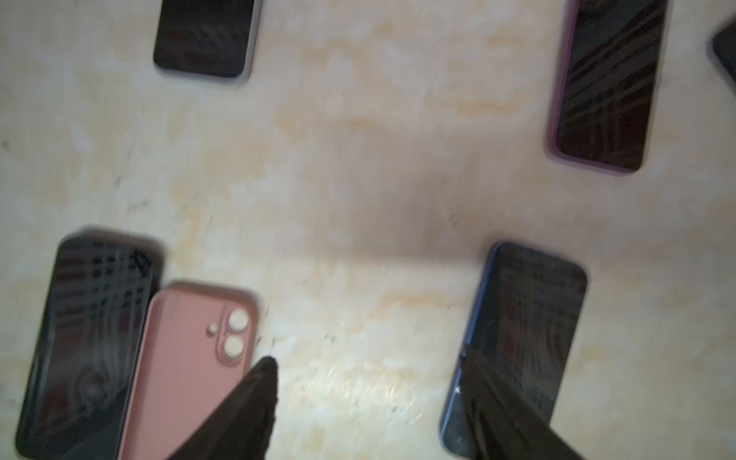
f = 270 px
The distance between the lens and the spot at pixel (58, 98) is 0.210 m.
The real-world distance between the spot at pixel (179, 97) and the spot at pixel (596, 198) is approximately 0.329 m.
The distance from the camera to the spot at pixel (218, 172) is 0.208 m.
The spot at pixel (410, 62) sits 0.211 m from the camera.
